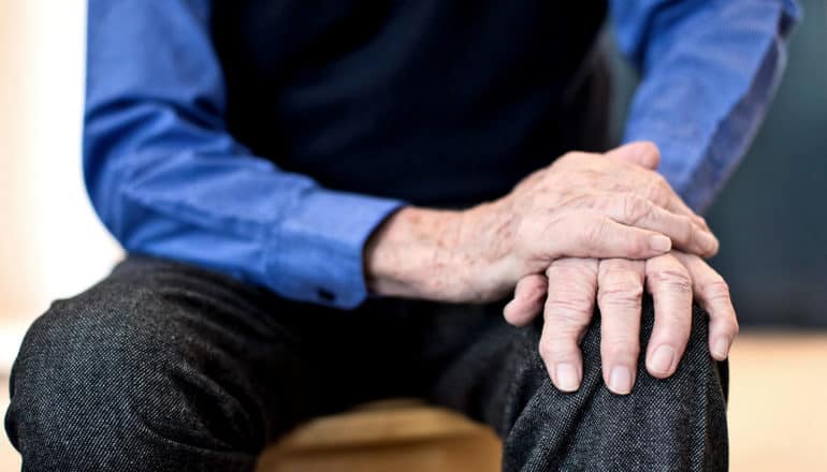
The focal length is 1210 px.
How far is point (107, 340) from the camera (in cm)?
70.7
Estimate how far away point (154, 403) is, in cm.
69.5
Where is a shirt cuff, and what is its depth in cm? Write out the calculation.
Position in the image: (325, 247)
Edges: (290, 297), (362, 195)
Apparent span = sqrt((362 - 290)^2 + (297 - 195)^2) = 125 px
True span ≈ 8.5 cm
Distance = focal length * true span / apparent span = 1210 * 8.5 / 125 = 82.3 cm
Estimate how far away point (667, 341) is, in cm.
66.2
